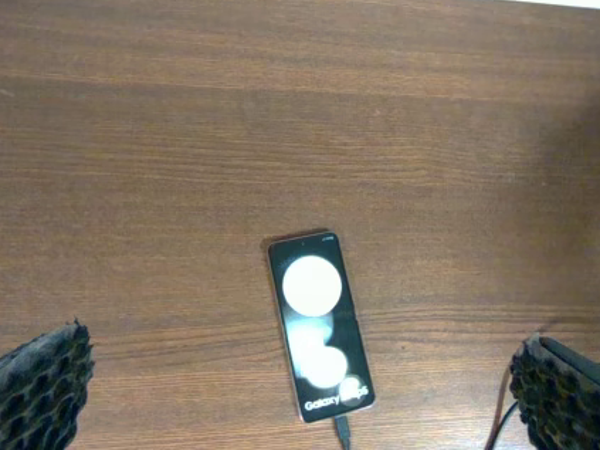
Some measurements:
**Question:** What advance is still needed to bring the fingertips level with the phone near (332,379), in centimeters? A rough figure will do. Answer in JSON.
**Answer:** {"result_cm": 23}

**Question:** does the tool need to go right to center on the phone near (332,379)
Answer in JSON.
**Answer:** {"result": true}

